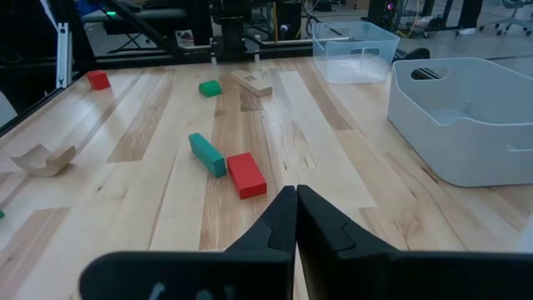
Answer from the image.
Input: Should a stitched panorama frame go on the right or left edge to reveal more space on the small green block at (210, 88)'s side of the gripper?
Output: left
Input: Suppose someone insists the red block at (248, 179) is not farther from the camera than the small green block at (210, 88). Are they wrong or right?
Output: right
